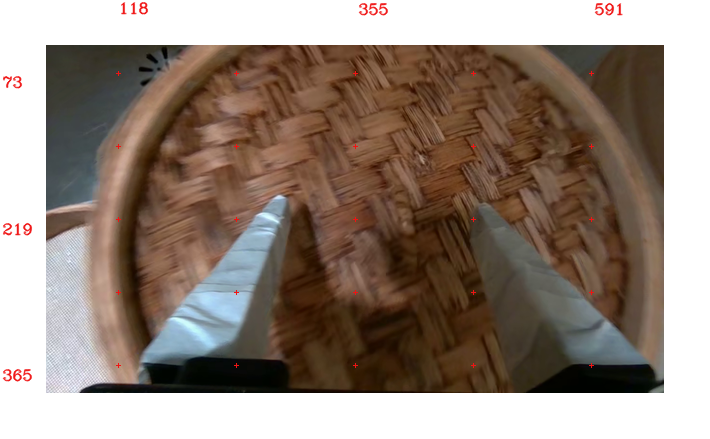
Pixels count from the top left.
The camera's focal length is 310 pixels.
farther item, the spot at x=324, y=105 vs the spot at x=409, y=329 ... spot at x=324, y=105
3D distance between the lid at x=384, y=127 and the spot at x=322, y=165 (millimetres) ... 38
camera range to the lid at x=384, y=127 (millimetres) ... 159
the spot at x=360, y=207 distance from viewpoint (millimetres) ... 146
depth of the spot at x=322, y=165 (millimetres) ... 151
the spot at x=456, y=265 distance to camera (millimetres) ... 146
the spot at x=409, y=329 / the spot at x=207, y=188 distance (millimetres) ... 113
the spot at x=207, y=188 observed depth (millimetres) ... 147
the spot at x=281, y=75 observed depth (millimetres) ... 166
